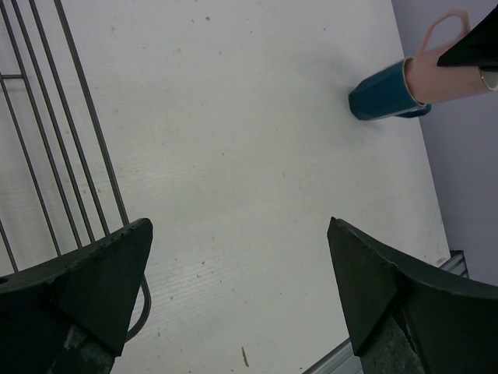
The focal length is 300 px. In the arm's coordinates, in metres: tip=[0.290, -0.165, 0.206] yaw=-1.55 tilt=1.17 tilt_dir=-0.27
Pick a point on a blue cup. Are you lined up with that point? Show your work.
Blue cup: at (383, 97)
Spot straight below the gripper: (132, 251)
Gap right in the picture ≈ 0.349 m
Gap up in the picture ≈ 0.254 m
Picture right, in the arm's axes = (cos(yaw), sin(yaw)) = (cos(-1.55), sin(-1.55)) = (0.021, -1.000)
Picture up, in the arm's axes = (-sin(yaw), cos(yaw)) = (1.000, 0.021)
Move = gap right × picture right + gap up × picture up = 0.349 × (0.021, -1.000) + 0.254 × (1.000, 0.021) = (0.261, -0.344) m
Target = tip + move = (0.290, -0.165) + (0.261, -0.344) = (0.551, -0.509) m
Length of the move = √(0.261² + (-0.344)²) = 0.432 m
Lined up (within 0.02 m)? 0.432 ≥ 0.02, so no
